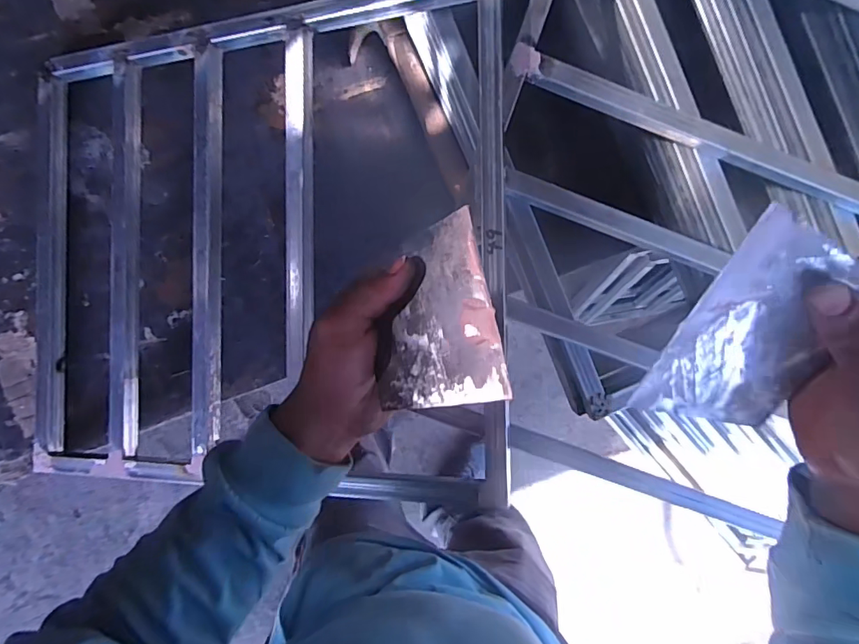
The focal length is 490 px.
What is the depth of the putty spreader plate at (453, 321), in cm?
31.6
